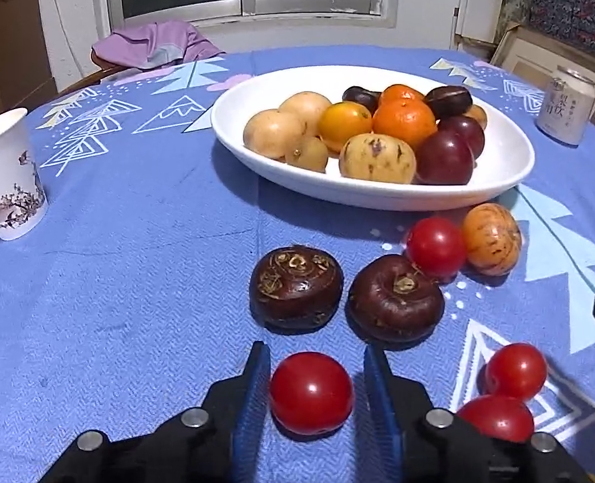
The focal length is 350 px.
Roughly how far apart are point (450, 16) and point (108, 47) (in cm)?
133.9

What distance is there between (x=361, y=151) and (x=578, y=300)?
6.18 inches

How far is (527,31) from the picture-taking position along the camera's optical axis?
3.502 feet

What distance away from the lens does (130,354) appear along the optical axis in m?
0.14

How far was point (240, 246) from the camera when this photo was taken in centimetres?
19.4

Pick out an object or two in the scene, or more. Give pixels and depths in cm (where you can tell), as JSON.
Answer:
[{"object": "speckled orange fruit", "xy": [491, 238], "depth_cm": 15.7}, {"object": "paper cup", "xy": [0, 174]}, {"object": "white oval plate", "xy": [503, 174]}]

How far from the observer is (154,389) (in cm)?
13.0

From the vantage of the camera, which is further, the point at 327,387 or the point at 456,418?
the point at 327,387

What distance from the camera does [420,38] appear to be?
1.27 m

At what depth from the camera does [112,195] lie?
0.24 metres

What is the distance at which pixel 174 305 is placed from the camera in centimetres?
16.3

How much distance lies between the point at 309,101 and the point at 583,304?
0.24 metres

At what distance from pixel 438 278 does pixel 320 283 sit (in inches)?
2.54

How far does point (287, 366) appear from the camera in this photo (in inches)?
4.52

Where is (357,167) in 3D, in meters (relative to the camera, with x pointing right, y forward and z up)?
(0.032, 0.184, 0.040)

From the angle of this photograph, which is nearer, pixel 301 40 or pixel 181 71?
pixel 181 71

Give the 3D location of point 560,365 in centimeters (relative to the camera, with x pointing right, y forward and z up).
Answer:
(12.9, 13.0, -5.9)

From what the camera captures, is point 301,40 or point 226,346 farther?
point 301,40
